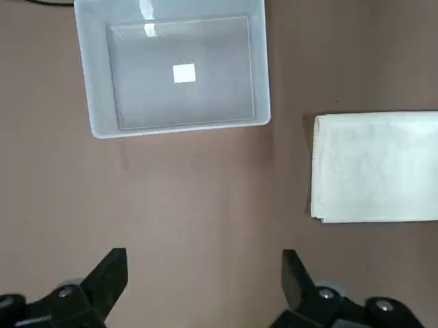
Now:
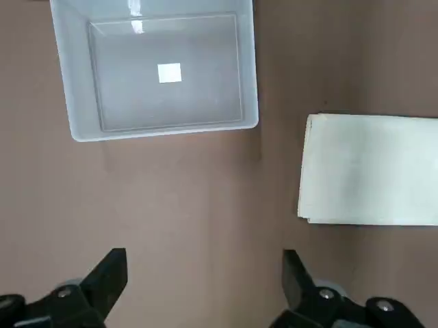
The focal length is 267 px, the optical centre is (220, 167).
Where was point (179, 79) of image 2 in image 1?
[193, 79]
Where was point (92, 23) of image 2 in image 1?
[111, 27]
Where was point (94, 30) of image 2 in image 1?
[113, 34]
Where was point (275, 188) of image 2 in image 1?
[287, 185]
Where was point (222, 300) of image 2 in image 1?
[234, 296]
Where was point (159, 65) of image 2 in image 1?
[174, 66]
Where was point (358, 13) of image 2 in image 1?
[368, 12]
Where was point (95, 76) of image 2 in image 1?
[113, 77]
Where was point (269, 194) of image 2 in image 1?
[281, 191]
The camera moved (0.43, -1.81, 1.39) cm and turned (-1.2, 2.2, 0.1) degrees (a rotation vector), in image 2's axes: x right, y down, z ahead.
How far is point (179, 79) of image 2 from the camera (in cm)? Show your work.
In image 1: (193, 79)
Lens distortion: small
With the camera's turn undone = (193, 79) rotated by (1.2, -2.2, -0.1) degrees = (182, 72)
Parallax in y = 72 - 79 = -7 px, too small to triangulate
Depth: about 54.4 cm
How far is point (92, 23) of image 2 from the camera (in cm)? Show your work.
In image 1: (111, 27)
Lens distortion: small
With the camera's turn undone = (111, 27) rotated by (1.2, -2.2, -0.1) degrees = (97, 18)
Parallax in x = 97 - 92 = 5 px, too small to triangulate
Depth: about 51.7 cm
